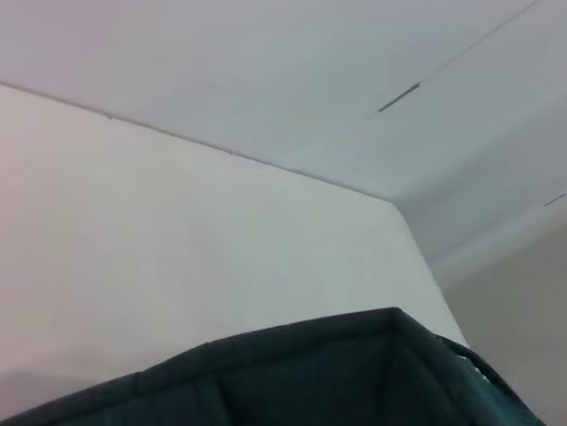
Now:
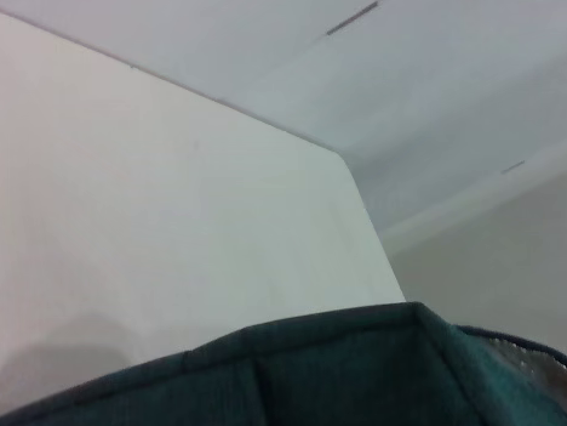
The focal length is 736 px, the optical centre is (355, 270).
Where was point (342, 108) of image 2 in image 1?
[392, 164]
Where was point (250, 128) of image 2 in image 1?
[316, 187]
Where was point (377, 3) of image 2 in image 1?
[419, 83]
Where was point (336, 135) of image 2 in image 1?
[387, 186]
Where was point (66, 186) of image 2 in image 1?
[190, 247]
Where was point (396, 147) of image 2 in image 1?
[441, 191]
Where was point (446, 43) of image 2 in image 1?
[478, 105]
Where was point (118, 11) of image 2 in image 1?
[219, 111]
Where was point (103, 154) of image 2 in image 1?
[212, 221]
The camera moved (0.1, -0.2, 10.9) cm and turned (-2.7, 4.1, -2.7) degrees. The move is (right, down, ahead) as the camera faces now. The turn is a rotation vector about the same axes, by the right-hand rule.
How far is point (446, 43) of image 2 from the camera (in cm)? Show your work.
Same point in image 1: (478, 105)
Lens distortion: small
Without the rotation = (478, 105) rotated by (2.7, -4.1, 2.7) degrees = (434, 75)
Parallax in y = 75 - 43 = 32 px
Pixels from centre = 75 - 270 = -195 px
Depth = (focal length * move down - pixels from centre * move ahead) / parallax = (736 * (-0.2) - (-195) * 10.9) / 32 = (-147.2 - (-2125.5)) / 32 = 1978.3 / 32 = 61.8 cm
